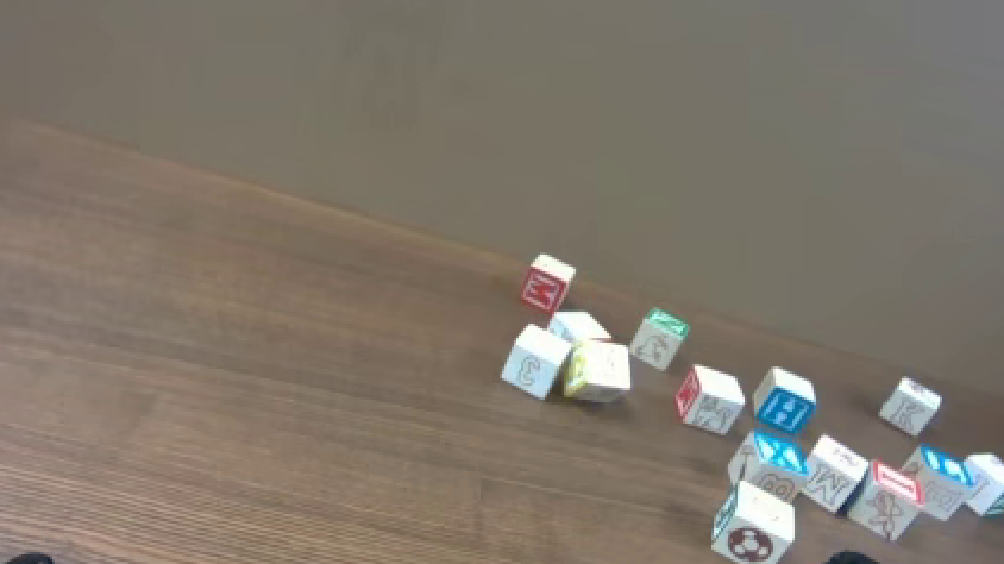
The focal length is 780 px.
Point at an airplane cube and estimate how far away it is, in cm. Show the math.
Pixel: (712, 400)
Edges: (681, 390), (742, 410)
Apparent size = sqrt((742 - 681)^2 + (410 - 390)^2) = 64 px
Real size ≈ 3.9 cm
Distance from the camera = focal length * real size / apparent size = 780 * 3.9 / 64 = 47.5 cm
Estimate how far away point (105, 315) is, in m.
0.412
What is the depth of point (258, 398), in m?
0.392
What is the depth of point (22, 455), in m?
0.315
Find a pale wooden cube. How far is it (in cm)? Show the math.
Pixel: (748, 534)
Edges: (721, 512), (789, 546)
Apparent size = sqrt((789 - 721)^2 + (546 - 512)^2) = 76 px
Real size ≈ 3.7 cm
Distance from the camera = focal length * real size / apparent size = 780 * 3.7 / 76 = 38.0 cm
